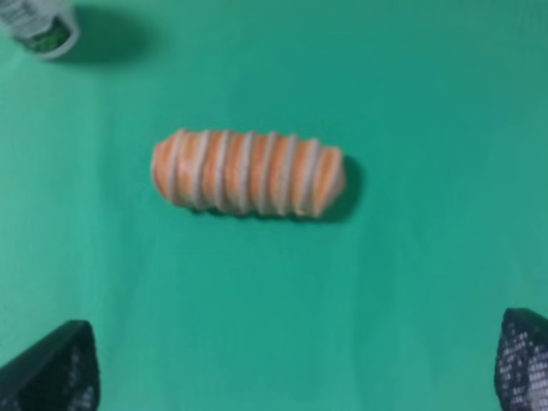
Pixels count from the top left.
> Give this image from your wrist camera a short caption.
Banded orange roll on green surface
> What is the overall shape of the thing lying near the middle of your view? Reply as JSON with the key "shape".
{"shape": "cylindrical"}
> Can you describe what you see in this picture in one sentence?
An orange object with pale bands around it lies on a green surface, with part of a whitish and green item at the top left and dark gripper fingertips at the bottom corners.
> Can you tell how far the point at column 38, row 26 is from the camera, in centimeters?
The depth is 42.8 centimetres.
